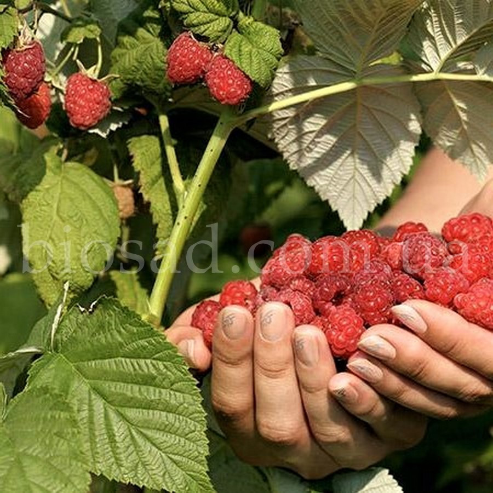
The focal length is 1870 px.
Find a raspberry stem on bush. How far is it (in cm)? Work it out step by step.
Pixel: (189, 212)
Edge pixels: (152, 316), (229, 109)
Size in the image = sqrt((229 - 152)^2 + (316 - 109)^2) = 221 px
Actual size: about 8.9 cm
Distance = focal length * actual size / size in the image = 1870 * 8.9 / 221 = 75.3 cm
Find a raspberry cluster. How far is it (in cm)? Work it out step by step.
Pixel: (207, 69)
Edge pixels: (169, 47), (249, 95)
Size in the image = sqrt((249 - 169)^2 + (95 - 47)^2) = 93 px
Actual size: about 3.6 cm
Distance = focal length * actual size / size in the image = 1870 * 3.6 / 93 = 72.4 cm
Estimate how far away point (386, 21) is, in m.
0.749
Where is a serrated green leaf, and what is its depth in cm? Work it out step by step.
Pixel: (346, 135)
Edge pixels: (292, 59), (389, 194)
Size in the image = sqrt((389 - 292)^2 + (194 - 59)^2) = 166 px
Actual size: about 7.1 cm
Distance = focal length * actual size / size in the image = 1870 * 7.1 / 166 = 80.0 cm
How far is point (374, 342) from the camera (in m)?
0.706
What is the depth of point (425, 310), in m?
0.706
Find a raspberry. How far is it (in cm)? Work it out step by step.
Pixel: (86, 101)
Edge pixels: (82, 73), (90, 127)
Size in the image = sqrt((90 - 82)^2 + (127 - 73)^2) = 55 px
Actual size: about 2.2 cm
Distance = focal length * actual size / size in the image = 1870 * 2.2 / 55 = 74.8 cm
